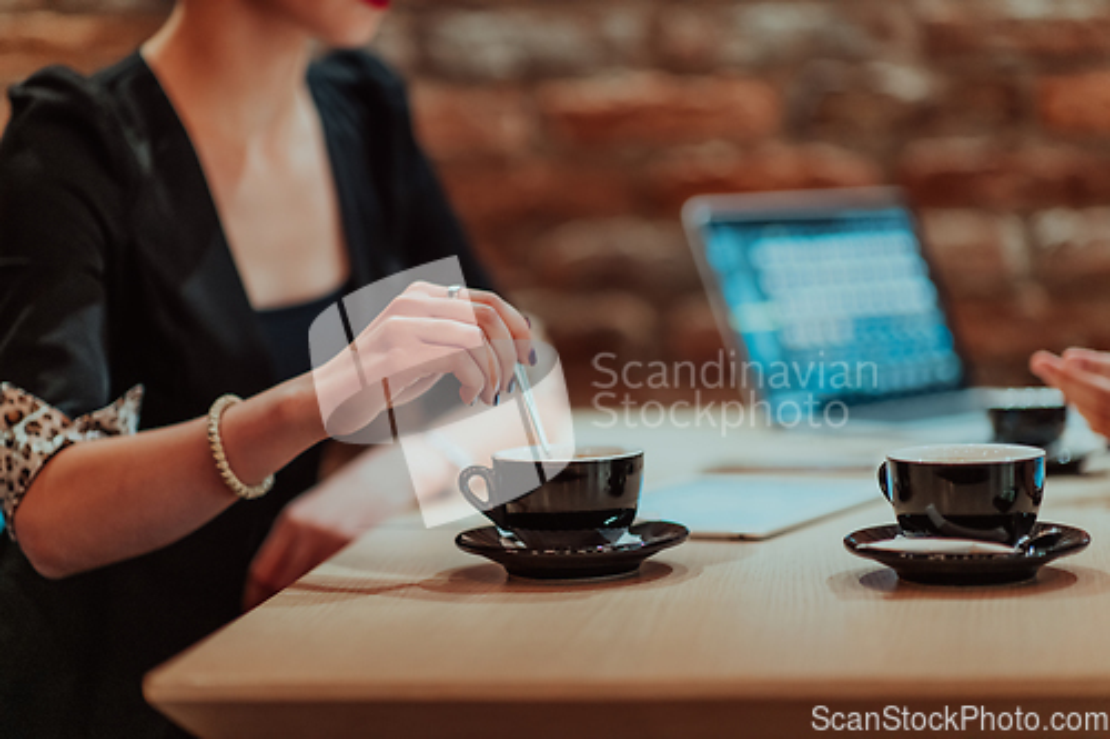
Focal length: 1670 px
Prompt: depth from camera for the laptop
(in meters) Round it. Digits only.
Response: 1.62

Prompt: Could you estimate how far the pearl bracelet is from the camera, in meters? Round it. Digits only.
Response: 1.12

Prompt: Between the black saucer @ x=969, y=562 and the pearl bracelet @ x=223, y=458, what's the distance, in meters? Round it. Digits only.
Response: 0.49

Prompt: How long is the coffee cup on saucer @ x=560, y=495 physically, in meters? Round it. Digits only.
Response: 0.10

Prompt: Along its longest axis, how long is the pearl bracelet, in meters? Round it. Digits only.
Response: 0.07

Prompt: For this image, determine the depth of the black saucer @ x=969, y=562. (in meters) Round it. Digits only.
Response: 0.93

Prompt: What depth does the camera see the coffee cup on saucer @ x=560, y=495 at, in meters? Round it. Digits only.
Response: 0.98

